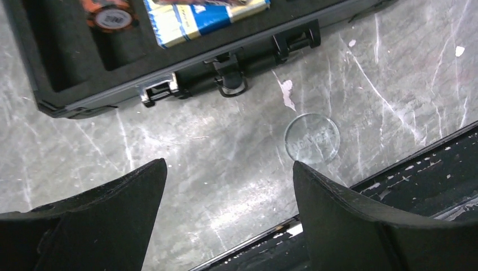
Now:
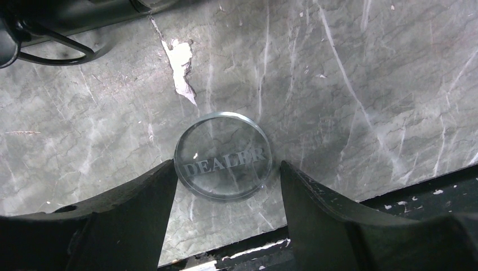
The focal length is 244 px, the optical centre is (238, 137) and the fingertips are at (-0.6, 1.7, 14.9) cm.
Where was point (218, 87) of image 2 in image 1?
[306, 100]
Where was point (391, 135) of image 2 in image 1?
[407, 115]
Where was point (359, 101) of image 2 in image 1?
[384, 98]
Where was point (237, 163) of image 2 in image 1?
[321, 141]
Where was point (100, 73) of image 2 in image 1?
[245, 100]
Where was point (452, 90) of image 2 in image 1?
[433, 86]
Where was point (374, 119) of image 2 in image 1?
[394, 107]
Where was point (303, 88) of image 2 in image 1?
[352, 95]
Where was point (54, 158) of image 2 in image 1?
[214, 152]
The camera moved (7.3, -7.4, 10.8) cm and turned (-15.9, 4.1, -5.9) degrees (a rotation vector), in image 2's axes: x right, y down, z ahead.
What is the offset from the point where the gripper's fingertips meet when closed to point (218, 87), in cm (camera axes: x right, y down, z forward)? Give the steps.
In image 1: (306, 100)
Lens distortion: small
Without the rotation = (306, 100) rotated by (15.9, -4.1, 5.9) degrees = (299, 34)
Parallax in x = 299 − 218 = 81 px
Pixels from centre = 299 − 238 = 61 px
Depth = (focal length × move right − pixels from centre × move ahead) / parallax = (244 × 7.3 − 61 × 10.8) / 81 = (1781.2 − 658.8) / 81 = 1122.4 / 81 = 13.9 cm
Right of the camera = (x − centre x) × depth / focal length = (218 − 238) × 13.9 / 244 = -1.1 cm
Down from the camera = (y − centre y) × depth / focal length = (87 − 137) × 13.9 / 244 = -2.8 cm
Offset = (right, down, depth) − fingertips = (-1.1, -2.8, 13.9) − (-0.6, 1.7, 14.9) = (-0.5, -4.5, -1.0) cm
Between the fingers? no
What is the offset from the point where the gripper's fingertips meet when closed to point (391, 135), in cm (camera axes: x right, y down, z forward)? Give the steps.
In image 1: (407, 115)
Lens distortion: small
Without the rotation = (407, 115) rotated by (15.9, -4.1, 5.9) degrees = (395, 63)
Parallax in y = 63 − 135 = -72 px
Pixels from centre = 63 − 137 = -74 px
Depth = (focal length × move down − pixels from centre × move ahead) / parallax = (244 × (-7.4) − (-74) × 10.8) / (-72) = (-1805.6 − (-799.2)) / (-72) = -1006.4 / (-72) = 14.0 cm
Right of the camera = (x − centre x) × depth / focal length = (391 − 238) × 14.0 / 244 = 8.8 cm
Down from the camera = (y − centre y) × depth / focal length = (135 − 137) × 14.0 / 244 = -0.1 cm
Offset = (right, down, depth) − fingertips = (8.8, -0.1, 14.0) − (-0.6, 1.7, 14.9) = (9.4, -1.8, -0.9) cm
Between the fingers? no
